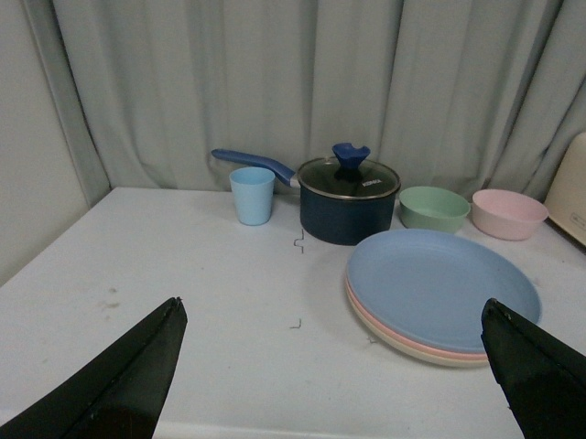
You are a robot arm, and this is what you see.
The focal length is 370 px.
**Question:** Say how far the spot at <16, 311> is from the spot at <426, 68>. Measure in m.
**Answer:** 0.665 meters

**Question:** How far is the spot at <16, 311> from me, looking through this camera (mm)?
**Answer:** 452 millimeters

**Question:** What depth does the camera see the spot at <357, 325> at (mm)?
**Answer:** 435 millimeters

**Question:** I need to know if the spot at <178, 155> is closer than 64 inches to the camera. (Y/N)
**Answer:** Y

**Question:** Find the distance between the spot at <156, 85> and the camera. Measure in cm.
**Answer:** 61.2 centimeters

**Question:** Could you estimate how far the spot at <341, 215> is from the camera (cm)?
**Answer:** 55.4 centimeters

